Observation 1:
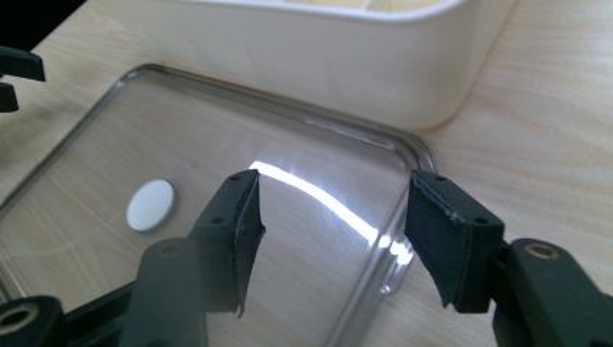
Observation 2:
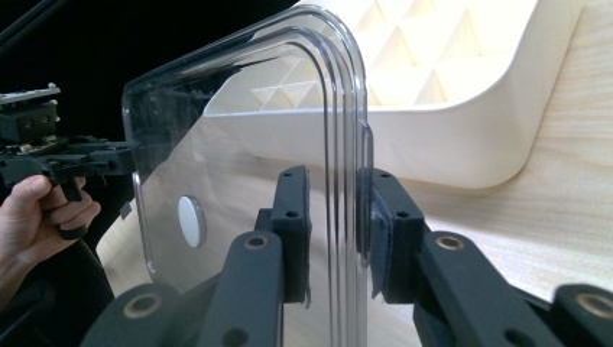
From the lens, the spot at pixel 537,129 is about 18 centimetres away.
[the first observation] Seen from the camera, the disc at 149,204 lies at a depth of 20 centimetres.
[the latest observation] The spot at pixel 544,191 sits 17 centimetres from the camera.
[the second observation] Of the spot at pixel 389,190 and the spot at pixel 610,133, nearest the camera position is the spot at pixel 389,190.
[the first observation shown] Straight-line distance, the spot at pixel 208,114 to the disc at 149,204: 8 centimetres.
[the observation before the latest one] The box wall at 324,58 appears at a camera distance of 15 centimetres.
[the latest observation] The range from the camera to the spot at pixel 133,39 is 115 centimetres.
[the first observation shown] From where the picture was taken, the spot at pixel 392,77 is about 14 centimetres away.
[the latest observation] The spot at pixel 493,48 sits 24 centimetres from the camera.
